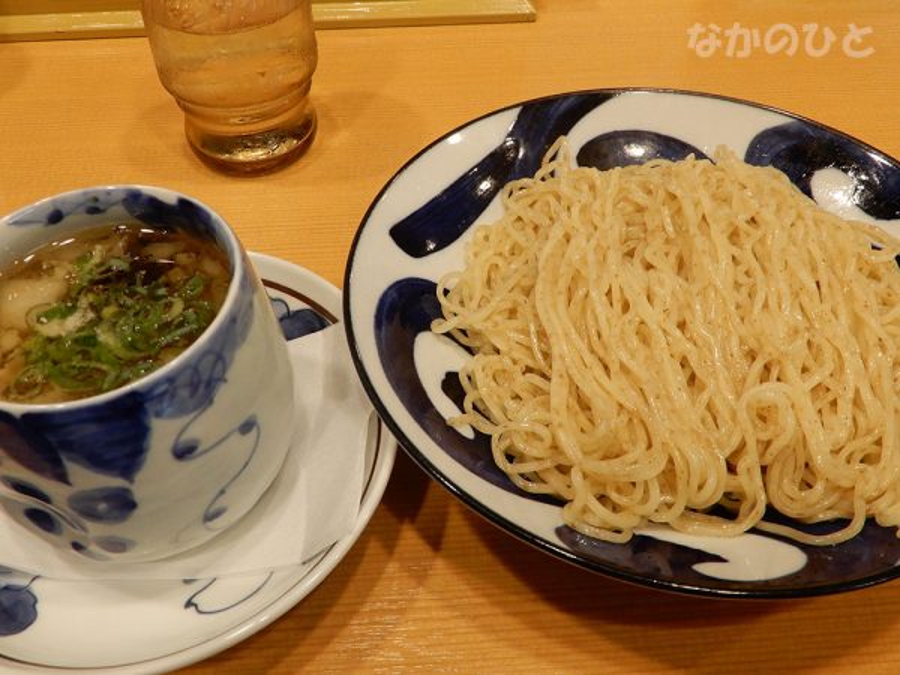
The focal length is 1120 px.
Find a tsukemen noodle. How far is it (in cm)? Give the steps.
Location: (684, 351)
Edge pixels: (446, 275), (896, 423)
Size in the image = sqrt((896 - 446)^2 + (423 - 275)^2) = 474 px
True size: about 17.5 cm
Depth = focal length * true size / size in the image = 1120 * 17.5 / 474 = 41.4 cm
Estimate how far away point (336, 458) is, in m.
0.379
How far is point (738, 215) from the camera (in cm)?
43.8
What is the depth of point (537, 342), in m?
0.426
